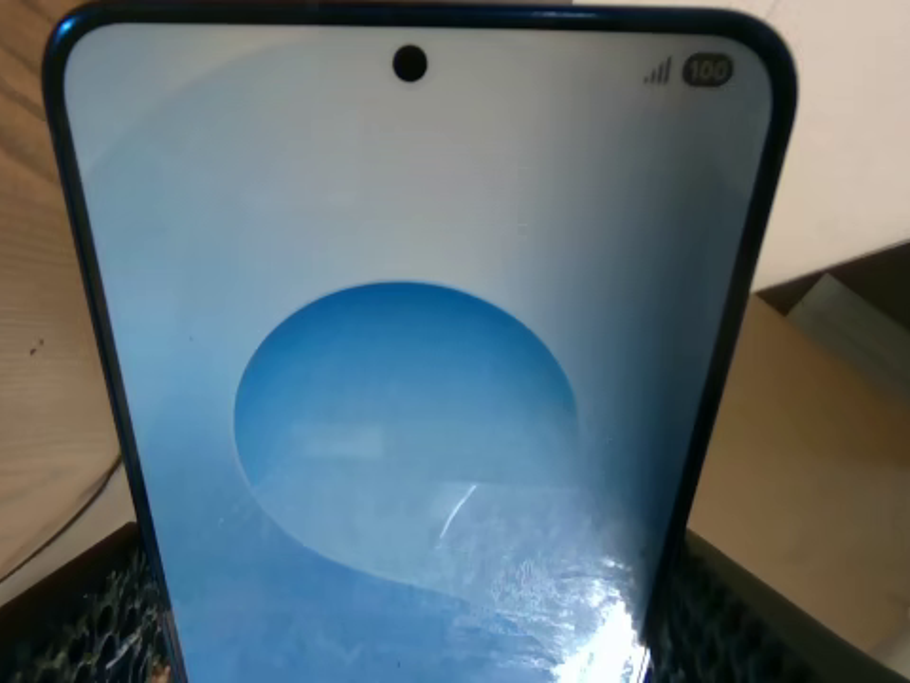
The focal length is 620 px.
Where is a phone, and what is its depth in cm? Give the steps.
Location: (419, 205)
Edge pixels: (99, 342), (732, 342)
Apparent size = 732 - 99 = 633 px
True size ≈ 7.5 cm
Depth = focal length · true size / apparent size = 620 · 7.5 / 633 = 7.3 cm
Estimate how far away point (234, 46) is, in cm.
6.2
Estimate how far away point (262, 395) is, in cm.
7.7
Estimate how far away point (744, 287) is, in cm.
6.9
